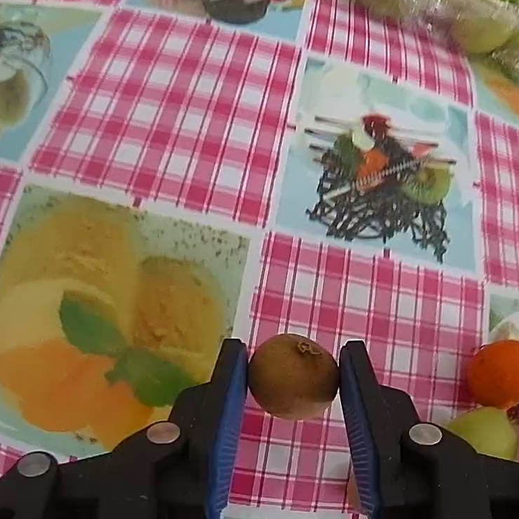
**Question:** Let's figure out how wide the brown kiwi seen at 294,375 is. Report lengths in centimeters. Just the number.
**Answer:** 2.6

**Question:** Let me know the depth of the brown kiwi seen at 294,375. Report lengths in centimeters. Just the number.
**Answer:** 11.1

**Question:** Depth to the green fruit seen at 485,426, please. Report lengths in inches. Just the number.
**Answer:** 6.3

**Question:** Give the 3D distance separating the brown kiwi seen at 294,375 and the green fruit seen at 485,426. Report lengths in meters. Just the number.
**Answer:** 0.105

